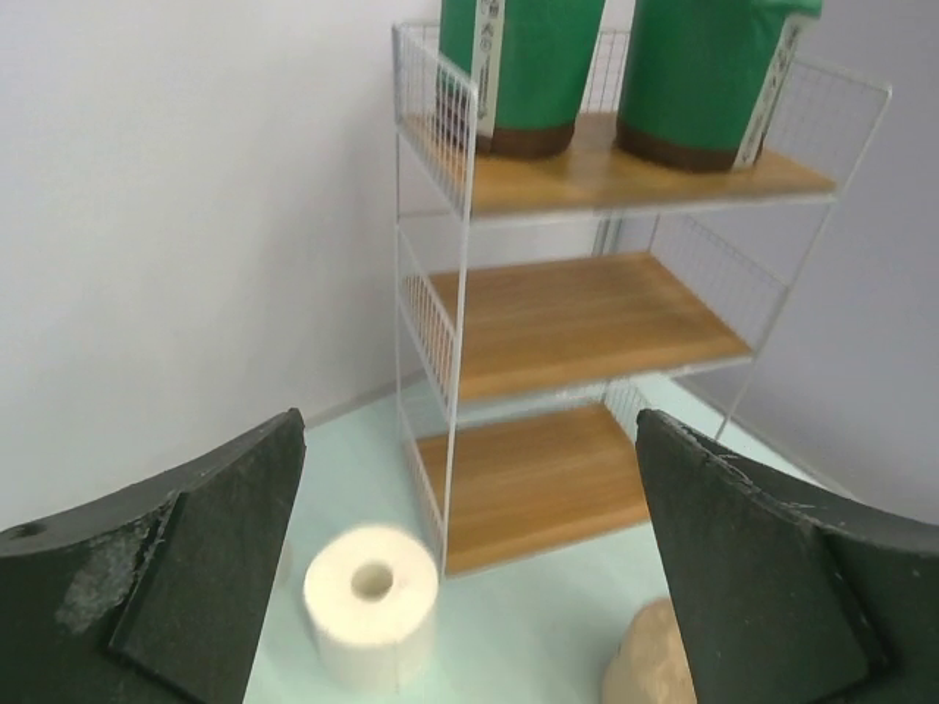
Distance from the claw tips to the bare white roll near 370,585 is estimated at 40.0 cm.
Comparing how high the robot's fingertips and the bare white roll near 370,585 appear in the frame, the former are higher.
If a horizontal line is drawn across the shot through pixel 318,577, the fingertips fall above it.
